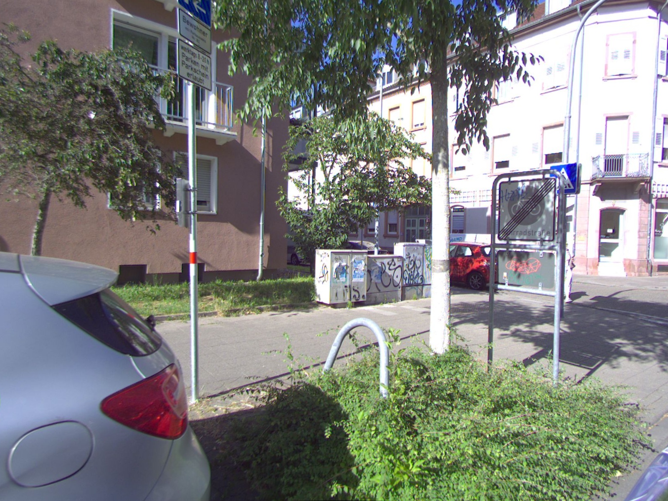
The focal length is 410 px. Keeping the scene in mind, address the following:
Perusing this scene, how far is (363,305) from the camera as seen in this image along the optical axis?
8.55 meters

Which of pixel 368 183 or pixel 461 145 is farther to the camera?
pixel 368 183

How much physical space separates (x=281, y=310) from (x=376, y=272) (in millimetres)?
2398

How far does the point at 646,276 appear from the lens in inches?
694

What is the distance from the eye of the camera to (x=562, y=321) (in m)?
7.68

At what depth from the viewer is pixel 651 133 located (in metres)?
18.1

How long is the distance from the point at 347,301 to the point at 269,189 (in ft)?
14.8

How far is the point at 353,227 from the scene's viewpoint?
1006 cm

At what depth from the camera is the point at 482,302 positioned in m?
9.48

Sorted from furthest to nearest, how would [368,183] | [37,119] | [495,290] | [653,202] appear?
[653,202] > [368,183] > [37,119] > [495,290]

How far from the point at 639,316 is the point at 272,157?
949cm

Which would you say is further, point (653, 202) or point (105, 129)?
point (653, 202)

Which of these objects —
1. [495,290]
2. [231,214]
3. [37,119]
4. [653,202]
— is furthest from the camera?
[653,202]

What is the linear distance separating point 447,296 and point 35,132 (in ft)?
28.7

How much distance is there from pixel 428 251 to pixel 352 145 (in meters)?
6.15

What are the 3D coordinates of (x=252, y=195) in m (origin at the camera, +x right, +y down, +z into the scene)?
(-2.19, -1.42, 11.15)

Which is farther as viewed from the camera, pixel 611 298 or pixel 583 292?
pixel 583 292

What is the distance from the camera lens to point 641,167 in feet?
59.3

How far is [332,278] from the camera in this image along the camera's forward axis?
811cm

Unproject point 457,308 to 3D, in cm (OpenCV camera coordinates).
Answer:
(257, 116, 859)

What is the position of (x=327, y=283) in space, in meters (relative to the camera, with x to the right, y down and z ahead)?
(-0.14, 0.63, 8.20)

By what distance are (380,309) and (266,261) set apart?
445 centimetres

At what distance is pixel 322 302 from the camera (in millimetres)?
8540
